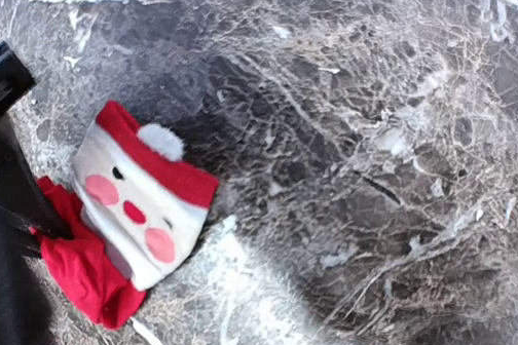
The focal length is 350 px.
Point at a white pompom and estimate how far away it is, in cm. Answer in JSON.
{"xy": [158, 139], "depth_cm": 16.3}
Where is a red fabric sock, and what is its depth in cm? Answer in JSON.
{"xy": [79, 264], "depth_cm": 16.0}
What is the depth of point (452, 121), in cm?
11.3
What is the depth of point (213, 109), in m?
0.156
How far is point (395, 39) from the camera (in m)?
0.120
